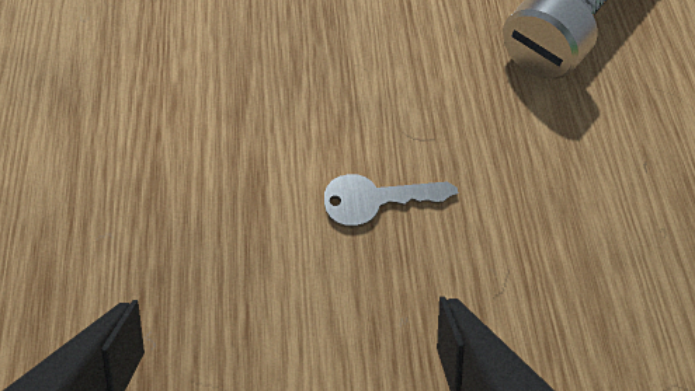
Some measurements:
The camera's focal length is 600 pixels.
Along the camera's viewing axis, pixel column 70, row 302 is 18.9 cm out.
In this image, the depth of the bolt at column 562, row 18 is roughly 20.5 cm.
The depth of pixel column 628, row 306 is 19.6 cm.
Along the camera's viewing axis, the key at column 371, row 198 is 20.5 cm out.
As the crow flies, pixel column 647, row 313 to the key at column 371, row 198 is 9.6 cm.
